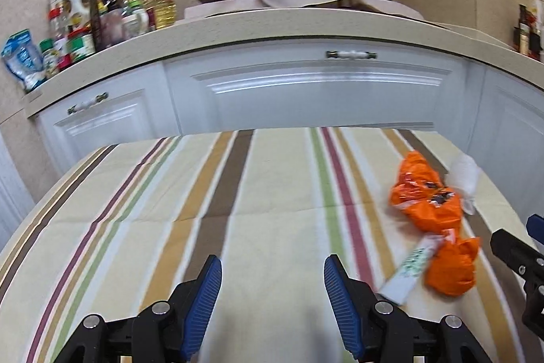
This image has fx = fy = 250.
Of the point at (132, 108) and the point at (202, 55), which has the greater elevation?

point at (202, 55)

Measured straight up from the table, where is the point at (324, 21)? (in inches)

7.5

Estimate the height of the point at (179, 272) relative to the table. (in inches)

0.0

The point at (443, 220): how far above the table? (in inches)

1.1

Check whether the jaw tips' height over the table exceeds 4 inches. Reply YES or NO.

NO

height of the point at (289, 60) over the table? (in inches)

4.1

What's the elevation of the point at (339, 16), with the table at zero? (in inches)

8.0

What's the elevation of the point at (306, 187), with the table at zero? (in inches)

0.0

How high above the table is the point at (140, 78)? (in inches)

5.0

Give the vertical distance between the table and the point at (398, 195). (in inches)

1.1

